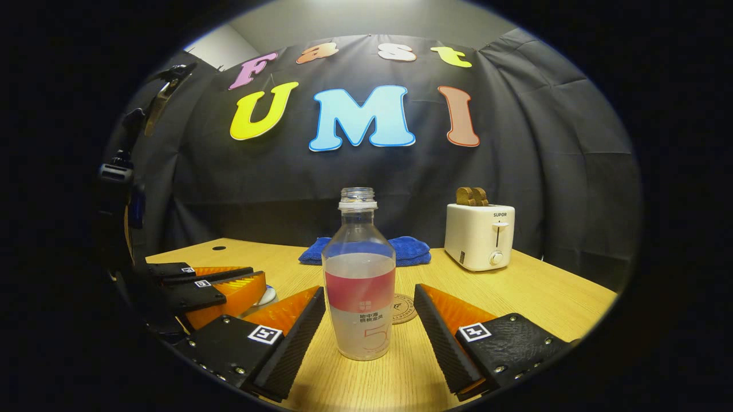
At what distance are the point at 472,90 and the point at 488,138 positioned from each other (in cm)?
28.1

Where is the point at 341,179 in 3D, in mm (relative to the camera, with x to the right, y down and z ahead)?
(-82, -114, 574)

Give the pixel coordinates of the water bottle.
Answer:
(359,286)

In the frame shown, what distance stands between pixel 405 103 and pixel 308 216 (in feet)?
1.881

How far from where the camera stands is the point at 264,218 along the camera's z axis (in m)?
0.601

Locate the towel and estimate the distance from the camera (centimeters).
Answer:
[409, 249], 46.5 centimeters

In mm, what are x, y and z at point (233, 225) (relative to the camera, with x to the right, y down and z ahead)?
(-558, 68, 610)

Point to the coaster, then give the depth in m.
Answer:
[404,309], 0.239 m

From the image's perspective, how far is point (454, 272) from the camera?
372 millimetres

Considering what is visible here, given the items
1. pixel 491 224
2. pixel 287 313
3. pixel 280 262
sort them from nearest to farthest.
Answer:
pixel 287 313, pixel 491 224, pixel 280 262

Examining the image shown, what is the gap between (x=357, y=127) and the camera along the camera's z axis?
0.555 meters

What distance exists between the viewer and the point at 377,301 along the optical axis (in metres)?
0.129

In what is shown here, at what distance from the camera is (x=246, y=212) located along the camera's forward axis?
0.600 metres

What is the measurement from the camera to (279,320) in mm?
85

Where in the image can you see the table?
[532,297]

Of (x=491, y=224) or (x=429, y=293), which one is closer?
(x=429, y=293)

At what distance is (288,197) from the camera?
1.920 ft

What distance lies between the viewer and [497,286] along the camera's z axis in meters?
0.265

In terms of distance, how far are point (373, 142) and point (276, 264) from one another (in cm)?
51.2

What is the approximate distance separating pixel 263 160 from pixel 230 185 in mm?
198
